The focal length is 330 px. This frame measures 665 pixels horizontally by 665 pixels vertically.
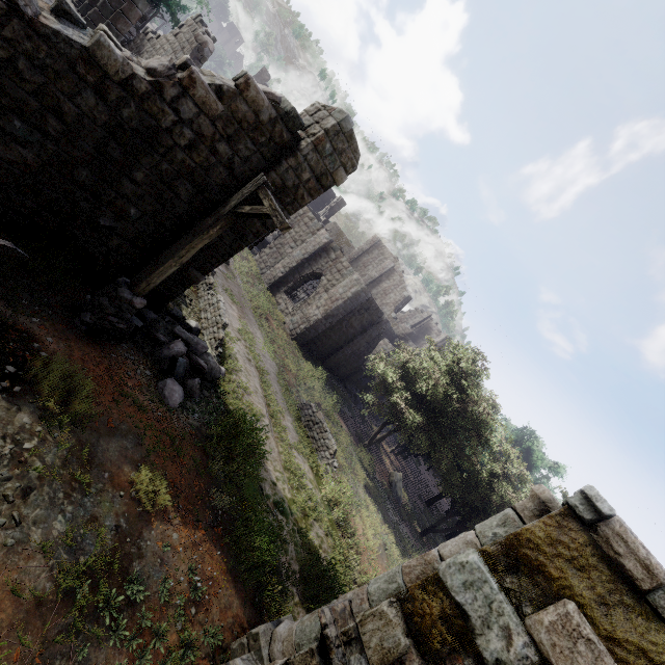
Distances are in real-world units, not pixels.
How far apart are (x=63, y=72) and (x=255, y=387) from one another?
9248mm

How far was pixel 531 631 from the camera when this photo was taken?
3598mm

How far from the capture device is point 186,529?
5.97 meters

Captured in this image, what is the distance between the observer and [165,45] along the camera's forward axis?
16.9 meters

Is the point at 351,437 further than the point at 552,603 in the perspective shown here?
Yes

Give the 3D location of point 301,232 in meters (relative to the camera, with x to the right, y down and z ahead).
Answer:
(-2.31, -7.57, 25.09)

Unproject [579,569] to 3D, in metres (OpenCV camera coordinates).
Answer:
(2.74, 2.63, 3.69)

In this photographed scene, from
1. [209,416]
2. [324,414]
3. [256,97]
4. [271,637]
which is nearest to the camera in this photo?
[271,637]

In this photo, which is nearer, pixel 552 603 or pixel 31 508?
pixel 552 603

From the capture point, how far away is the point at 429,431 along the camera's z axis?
55.3 ft

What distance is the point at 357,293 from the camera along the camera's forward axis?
68.0 ft

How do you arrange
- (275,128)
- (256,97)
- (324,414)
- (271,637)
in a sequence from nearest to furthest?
(271,637)
(256,97)
(275,128)
(324,414)

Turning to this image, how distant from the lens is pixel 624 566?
11.5ft

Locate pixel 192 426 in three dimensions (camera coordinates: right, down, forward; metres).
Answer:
(-3.31, 2.22, 7.87)

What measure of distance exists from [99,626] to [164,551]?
1.19 meters

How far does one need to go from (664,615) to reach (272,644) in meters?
5.13

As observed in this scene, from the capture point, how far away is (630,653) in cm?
327

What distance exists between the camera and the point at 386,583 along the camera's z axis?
504 cm

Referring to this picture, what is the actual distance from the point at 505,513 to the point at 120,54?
947 cm

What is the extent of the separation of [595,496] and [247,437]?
25.4 ft

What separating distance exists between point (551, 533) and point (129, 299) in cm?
789

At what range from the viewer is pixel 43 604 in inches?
147

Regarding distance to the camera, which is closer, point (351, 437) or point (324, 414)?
point (324, 414)
